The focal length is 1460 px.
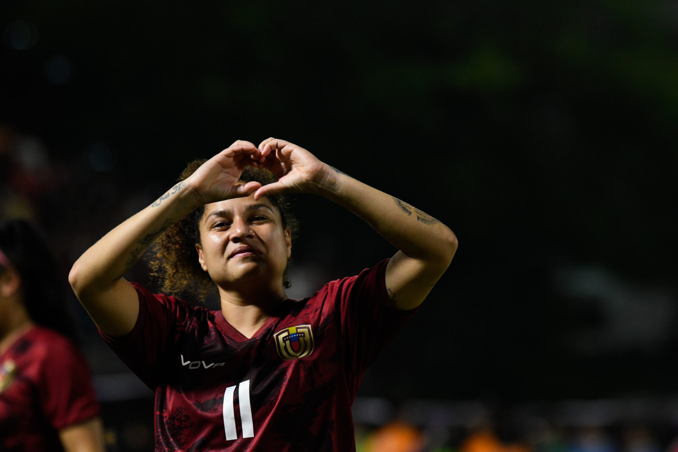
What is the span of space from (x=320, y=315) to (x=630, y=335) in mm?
28839

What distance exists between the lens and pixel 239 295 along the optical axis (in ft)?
16.5

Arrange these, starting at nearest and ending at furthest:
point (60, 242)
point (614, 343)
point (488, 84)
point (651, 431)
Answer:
point (60, 242) → point (651, 431) → point (488, 84) → point (614, 343)

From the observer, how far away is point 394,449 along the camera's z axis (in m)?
17.3

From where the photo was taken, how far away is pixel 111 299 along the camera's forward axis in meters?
4.53

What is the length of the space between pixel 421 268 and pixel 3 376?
237 centimetres

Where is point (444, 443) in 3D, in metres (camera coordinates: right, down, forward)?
(1.29, 2.66, 17.80)

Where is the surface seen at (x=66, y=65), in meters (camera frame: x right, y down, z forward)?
(-3.75, -2.21, 20.02)

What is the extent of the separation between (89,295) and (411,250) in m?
1.01

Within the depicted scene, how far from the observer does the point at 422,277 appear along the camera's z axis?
462 cm

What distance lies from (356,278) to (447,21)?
21.9m

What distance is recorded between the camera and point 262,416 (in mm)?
4480

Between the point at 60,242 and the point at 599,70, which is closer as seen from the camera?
the point at 60,242

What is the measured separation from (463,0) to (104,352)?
12283 mm

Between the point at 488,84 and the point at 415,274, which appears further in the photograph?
the point at 488,84

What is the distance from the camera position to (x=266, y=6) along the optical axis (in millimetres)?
23375

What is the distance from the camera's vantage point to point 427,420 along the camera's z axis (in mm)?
19312

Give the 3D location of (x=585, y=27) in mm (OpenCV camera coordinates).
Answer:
(4921, -3960, 29109)

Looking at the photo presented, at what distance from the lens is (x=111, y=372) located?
16828 millimetres

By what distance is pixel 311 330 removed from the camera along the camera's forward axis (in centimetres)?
472

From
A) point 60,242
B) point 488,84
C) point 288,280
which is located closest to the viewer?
point 288,280

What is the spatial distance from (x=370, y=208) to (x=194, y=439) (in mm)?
908

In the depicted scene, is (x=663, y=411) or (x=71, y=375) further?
(x=663, y=411)
